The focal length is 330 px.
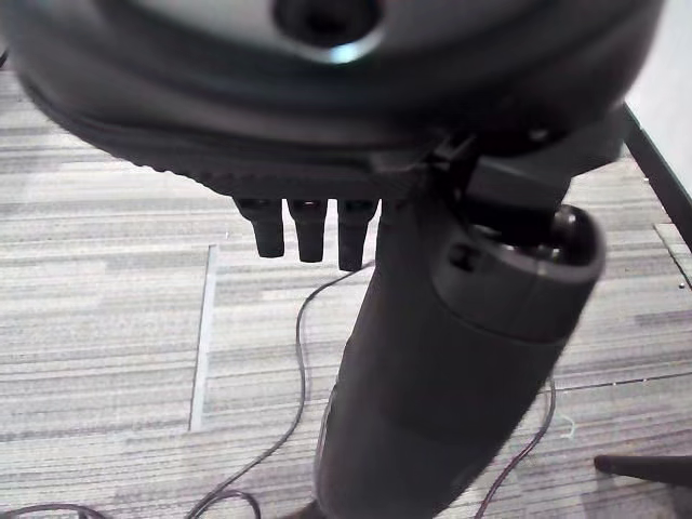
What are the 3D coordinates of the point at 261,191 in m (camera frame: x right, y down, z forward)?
(-0.020, -0.018, 0.076)

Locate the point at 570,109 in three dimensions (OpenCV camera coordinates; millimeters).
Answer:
(30, -22, 44)

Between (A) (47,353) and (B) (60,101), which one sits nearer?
(B) (60,101)

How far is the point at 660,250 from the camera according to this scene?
767mm

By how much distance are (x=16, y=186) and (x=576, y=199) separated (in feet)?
4.175

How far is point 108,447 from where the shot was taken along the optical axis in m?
0.477

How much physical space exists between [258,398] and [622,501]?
24.24 inches

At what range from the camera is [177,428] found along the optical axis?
1.635 feet

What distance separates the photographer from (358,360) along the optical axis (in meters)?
0.100

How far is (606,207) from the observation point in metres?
0.814

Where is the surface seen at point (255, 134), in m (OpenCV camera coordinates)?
(-0.014, -0.021, 0.051)

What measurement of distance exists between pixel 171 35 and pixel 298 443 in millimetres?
564

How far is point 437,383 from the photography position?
0.070 m

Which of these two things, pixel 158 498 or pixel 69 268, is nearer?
pixel 158 498

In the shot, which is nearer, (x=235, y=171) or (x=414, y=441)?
(x=235, y=171)

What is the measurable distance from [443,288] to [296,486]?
0.537 m

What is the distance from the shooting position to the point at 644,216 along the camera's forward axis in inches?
31.89

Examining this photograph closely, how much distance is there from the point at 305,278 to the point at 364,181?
58.4 cm

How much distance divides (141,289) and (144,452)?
0.271 m

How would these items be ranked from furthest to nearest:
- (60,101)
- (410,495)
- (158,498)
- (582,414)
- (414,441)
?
(582,414) → (158,498) → (410,495) → (414,441) → (60,101)

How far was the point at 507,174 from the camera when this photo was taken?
5.2 centimetres

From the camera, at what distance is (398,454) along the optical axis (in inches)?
3.99

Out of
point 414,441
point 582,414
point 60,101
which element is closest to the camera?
point 60,101
